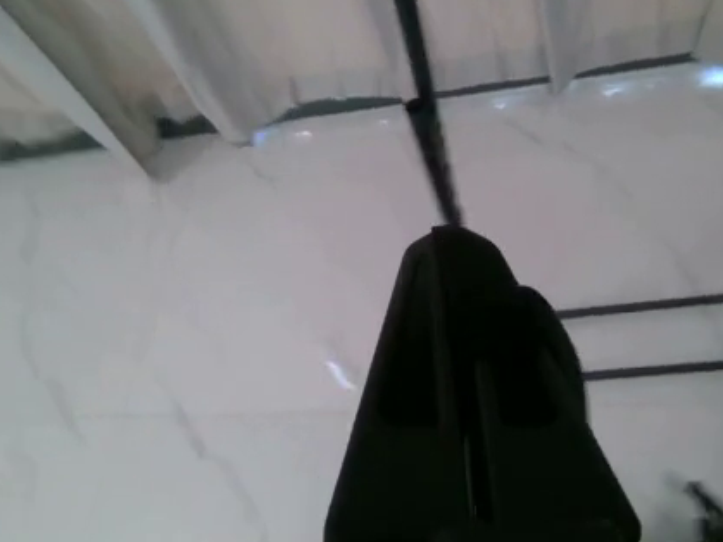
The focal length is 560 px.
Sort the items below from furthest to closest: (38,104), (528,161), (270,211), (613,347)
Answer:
1. (38,104)
2. (270,211)
3. (528,161)
4. (613,347)

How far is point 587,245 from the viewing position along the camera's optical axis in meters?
1.259

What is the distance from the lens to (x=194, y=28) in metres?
1.421

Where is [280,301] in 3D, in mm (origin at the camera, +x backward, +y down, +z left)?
(-1429, 76, 199)

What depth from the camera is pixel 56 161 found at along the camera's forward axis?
1970mm

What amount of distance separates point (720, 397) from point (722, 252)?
329 millimetres

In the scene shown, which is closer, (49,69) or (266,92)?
(49,69)

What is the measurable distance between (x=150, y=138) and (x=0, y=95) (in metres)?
0.455

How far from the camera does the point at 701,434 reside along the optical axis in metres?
1.003

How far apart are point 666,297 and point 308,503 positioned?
2.851 ft

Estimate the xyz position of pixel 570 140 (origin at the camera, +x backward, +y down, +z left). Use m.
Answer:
(-1.413, -0.339, -0.546)

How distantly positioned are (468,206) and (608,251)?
35.0 cm

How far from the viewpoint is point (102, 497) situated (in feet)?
4.266

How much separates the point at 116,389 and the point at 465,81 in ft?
4.041

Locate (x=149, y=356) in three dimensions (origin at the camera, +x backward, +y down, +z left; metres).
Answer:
(-1.462, 0.218, 0.536)

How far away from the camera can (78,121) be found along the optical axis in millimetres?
1610

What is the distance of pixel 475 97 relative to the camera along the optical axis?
156.6 cm

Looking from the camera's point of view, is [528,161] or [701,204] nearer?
[701,204]

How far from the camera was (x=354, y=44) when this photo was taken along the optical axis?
58.21 inches

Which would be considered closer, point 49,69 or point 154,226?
point 49,69

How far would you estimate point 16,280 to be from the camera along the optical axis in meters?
1.739

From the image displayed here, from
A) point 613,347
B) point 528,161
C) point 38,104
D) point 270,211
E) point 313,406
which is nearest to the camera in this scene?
point 613,347

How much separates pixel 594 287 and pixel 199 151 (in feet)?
4.100
